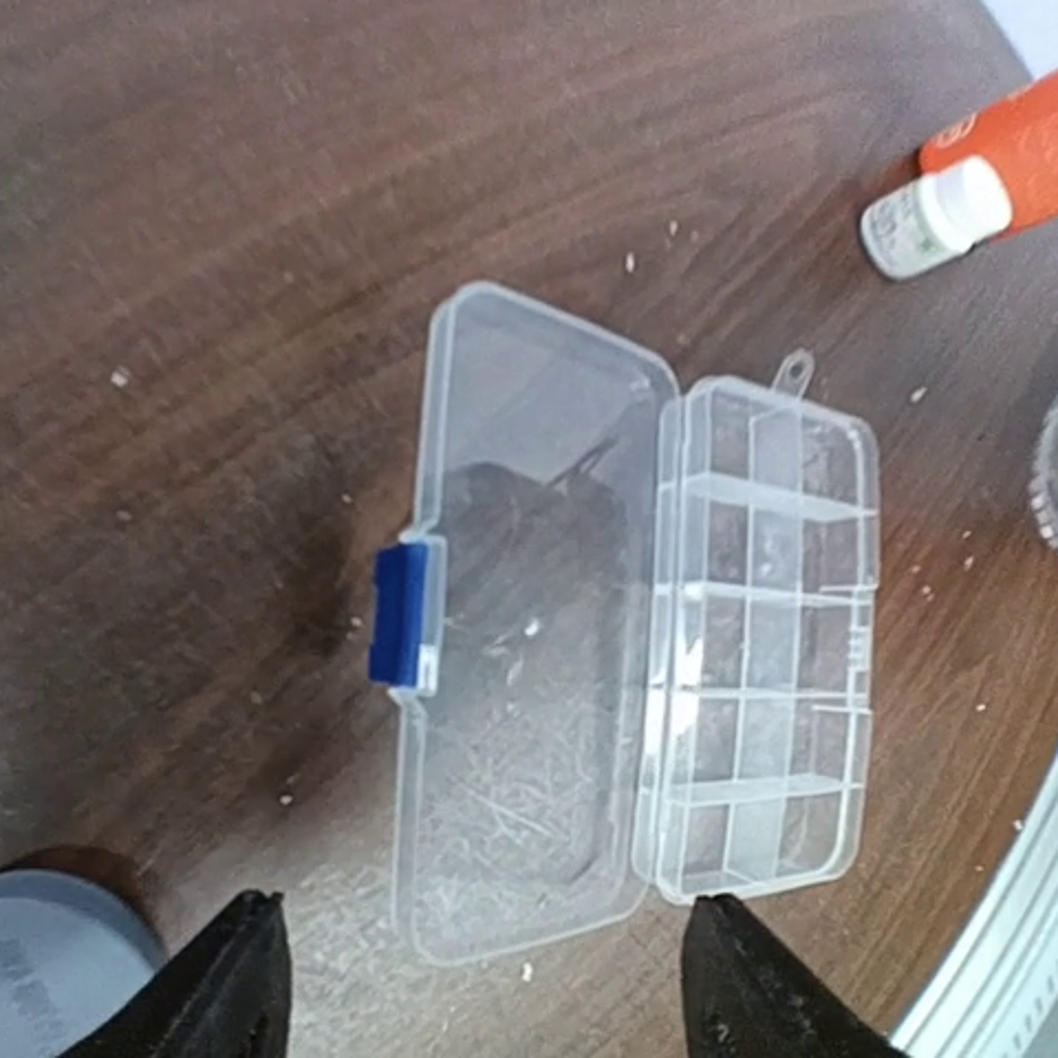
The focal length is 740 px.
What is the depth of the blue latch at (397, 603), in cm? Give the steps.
Physical span ≈ 2.4 cm
Opposite edges: (392, 684), (402, 545)
Span in the image = √((402 - 392)² + (684 - 545)²) = 139 px
Distance = focal length · physical span / span in the image = 740 · 2.4 / 139 = 12.8 cm
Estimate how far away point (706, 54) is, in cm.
20.9
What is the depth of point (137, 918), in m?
0.127
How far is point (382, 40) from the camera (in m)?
0.165
